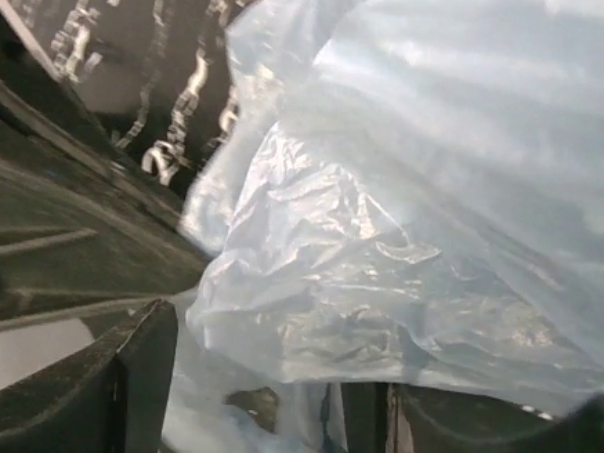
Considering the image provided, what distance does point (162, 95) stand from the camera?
336 millimetres

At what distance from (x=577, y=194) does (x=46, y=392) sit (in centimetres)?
10.2

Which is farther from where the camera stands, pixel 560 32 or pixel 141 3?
pixel 141 3

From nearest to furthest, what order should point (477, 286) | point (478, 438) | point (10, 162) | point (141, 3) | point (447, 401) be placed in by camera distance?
point (478, 438), point (447, 401), point (477, 286), point (10, 162), point (141, 3)

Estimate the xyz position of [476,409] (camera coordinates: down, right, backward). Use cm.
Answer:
(2.4, 2.3, -7.9)

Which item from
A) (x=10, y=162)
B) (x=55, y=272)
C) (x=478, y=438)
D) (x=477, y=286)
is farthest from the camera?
(x=55, y=272)

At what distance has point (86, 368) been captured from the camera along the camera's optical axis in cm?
9.6

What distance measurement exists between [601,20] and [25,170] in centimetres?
13.1

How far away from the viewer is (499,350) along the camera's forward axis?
0.115 metres

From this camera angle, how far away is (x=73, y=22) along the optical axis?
0.408m

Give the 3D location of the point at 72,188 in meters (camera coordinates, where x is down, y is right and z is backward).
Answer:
(-0.009, -0.055, -0.142)

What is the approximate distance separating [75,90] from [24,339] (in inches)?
9.06

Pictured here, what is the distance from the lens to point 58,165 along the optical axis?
0.470 ft

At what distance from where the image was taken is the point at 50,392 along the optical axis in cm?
8.5

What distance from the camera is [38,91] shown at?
0.151 meters

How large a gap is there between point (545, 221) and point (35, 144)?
0.381 ft

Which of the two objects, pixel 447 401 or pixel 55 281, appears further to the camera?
pixel 55 281

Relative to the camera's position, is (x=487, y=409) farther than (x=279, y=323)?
No

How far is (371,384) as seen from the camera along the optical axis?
4.10 inches

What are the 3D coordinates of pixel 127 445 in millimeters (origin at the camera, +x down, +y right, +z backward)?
(39, -31, -103)

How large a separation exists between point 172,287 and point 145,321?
2.8 cm

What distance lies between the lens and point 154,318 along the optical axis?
0.427 feet

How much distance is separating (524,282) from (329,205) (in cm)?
4.1
